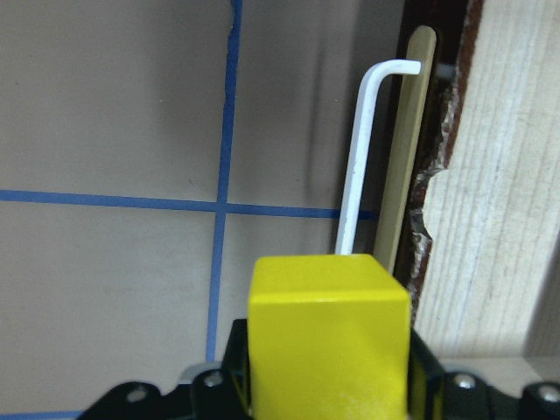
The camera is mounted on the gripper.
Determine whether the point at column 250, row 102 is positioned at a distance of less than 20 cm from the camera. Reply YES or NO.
NO.
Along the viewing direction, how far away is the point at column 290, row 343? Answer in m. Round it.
0.12
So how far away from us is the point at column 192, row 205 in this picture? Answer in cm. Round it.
39
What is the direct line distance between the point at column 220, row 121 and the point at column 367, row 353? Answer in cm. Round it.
29
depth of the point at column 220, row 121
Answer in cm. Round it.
37
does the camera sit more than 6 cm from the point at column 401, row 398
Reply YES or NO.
YES.
